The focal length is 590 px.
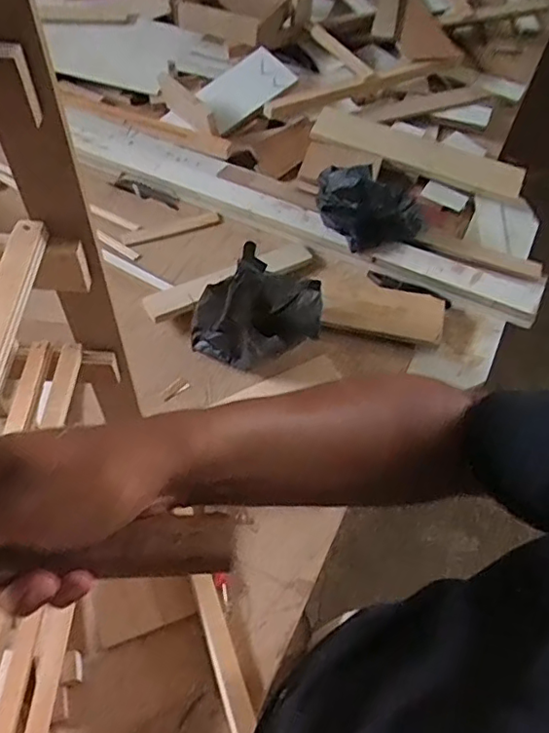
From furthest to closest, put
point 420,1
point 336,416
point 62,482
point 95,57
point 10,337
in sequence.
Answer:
point 420,1 → point 95,57 → point 10,337 → point 336,416 → point 62,482

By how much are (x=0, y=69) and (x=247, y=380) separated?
0.58m

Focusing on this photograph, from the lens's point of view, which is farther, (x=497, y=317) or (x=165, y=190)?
(x=165, y=190)

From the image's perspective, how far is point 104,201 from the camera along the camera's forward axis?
1151mm

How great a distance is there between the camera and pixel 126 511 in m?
0.28

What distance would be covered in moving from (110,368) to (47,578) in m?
0.35

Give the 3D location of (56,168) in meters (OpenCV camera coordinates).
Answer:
(-0.157, -0.143, 0.425)

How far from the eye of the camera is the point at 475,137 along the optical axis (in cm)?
133.8

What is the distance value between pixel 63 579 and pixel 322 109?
111.7cm

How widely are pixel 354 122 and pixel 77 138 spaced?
548 mm

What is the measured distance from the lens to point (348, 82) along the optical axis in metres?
1.27

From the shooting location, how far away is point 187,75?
126.7 centimetres

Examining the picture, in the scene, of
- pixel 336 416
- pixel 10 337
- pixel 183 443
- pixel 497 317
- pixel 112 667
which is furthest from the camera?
pixel 497 317

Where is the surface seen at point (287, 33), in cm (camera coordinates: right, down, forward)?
(3.2, -80.6, 142.4)

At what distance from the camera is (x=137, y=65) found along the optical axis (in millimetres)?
1389

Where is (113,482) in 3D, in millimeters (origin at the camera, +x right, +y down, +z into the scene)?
(-75, 54, 272)

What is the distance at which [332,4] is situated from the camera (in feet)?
5.01

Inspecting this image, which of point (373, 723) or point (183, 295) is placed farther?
point (183, 295)

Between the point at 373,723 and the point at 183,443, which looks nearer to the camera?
the point at 183,443

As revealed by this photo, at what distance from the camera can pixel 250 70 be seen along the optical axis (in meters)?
1.20

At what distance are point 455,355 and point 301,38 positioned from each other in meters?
0.89

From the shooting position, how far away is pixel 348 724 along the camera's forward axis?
0.40 metres

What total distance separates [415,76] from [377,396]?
1.28 metres
